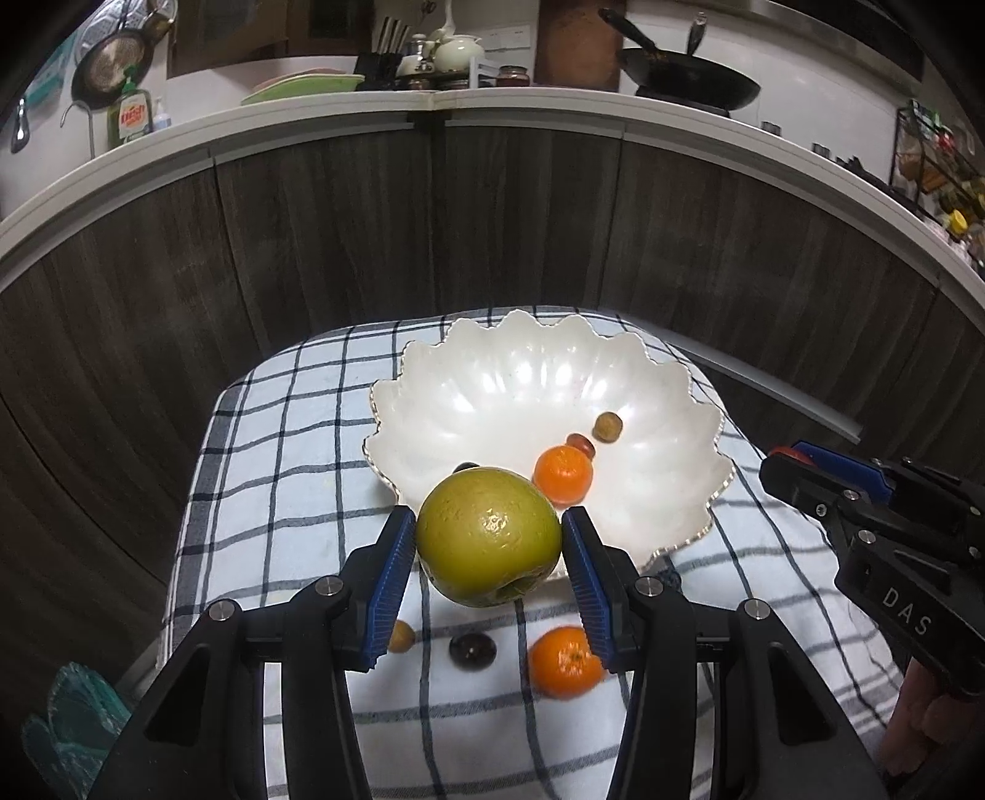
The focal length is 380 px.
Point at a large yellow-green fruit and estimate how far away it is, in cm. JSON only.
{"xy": [487, 526], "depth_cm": 10.4}
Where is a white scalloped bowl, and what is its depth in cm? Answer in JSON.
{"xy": [497, 396], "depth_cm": 37.4}
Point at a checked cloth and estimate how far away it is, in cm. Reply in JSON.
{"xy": [285, 493], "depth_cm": 28.4}
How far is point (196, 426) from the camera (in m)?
0.453
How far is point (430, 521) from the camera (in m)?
0.110
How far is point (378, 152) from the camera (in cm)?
52.7
